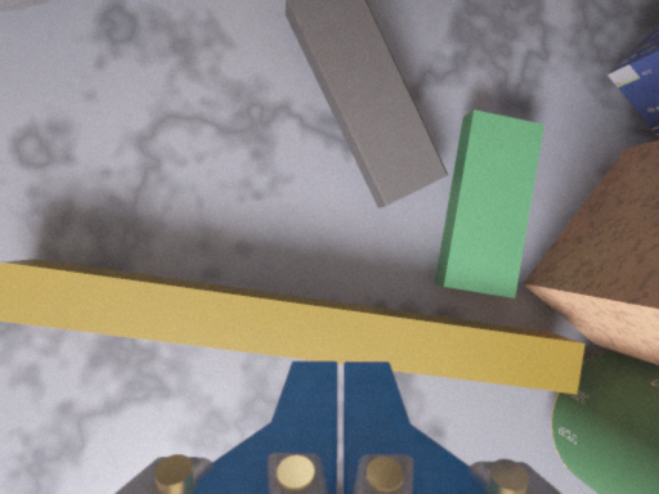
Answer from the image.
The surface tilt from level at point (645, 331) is 90°.
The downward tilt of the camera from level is 83°.
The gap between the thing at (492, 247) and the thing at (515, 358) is 1.1 cm.
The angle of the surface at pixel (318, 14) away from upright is 90°.
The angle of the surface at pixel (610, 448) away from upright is 0°.
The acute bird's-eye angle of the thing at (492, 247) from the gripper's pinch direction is 81°.
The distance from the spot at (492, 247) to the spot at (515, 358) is 3.9 cm.
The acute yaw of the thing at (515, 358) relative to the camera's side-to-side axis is 9°.
